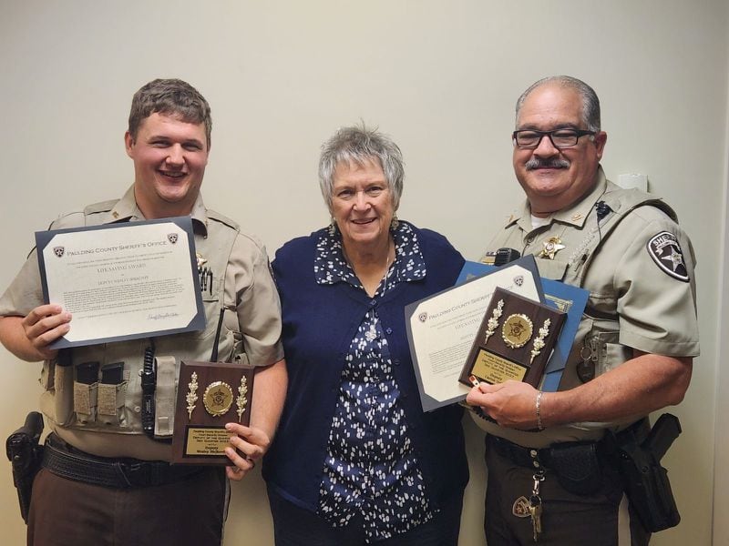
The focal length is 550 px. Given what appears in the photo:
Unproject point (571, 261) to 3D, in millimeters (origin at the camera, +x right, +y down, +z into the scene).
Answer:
(575, -32, 1523)

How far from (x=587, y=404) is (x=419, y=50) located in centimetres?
135

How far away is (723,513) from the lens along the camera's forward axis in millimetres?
1995

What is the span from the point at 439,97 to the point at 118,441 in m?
1.55

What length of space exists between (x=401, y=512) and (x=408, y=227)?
0.89 m

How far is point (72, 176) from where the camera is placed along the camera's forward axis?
6.67ft

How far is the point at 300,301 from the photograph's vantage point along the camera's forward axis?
5.65 feet

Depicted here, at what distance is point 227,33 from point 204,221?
32.2 inches

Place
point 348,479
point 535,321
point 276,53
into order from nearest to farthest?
point 535,321
point 348,479
point 276,53

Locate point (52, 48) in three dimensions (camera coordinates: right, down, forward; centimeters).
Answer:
(-114, -82, 200)

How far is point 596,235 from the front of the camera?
1.50 metres

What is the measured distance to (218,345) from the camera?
1.58 meters

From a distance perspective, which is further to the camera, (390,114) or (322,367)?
(390,114)

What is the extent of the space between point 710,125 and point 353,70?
129cm

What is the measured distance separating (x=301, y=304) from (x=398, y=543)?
2.60ft

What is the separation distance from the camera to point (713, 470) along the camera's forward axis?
203 centimetres

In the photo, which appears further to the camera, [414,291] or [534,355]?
[414,291]

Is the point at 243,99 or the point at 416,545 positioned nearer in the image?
the point at 416,545

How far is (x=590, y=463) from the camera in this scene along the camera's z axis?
1482mm

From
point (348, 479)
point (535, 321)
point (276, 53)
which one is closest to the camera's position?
point (535, 321)

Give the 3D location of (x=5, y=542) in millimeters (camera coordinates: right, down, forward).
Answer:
(-1386, 1045, 2125)

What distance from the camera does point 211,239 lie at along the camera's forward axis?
5.36 feet

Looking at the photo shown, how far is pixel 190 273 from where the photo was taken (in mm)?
1488
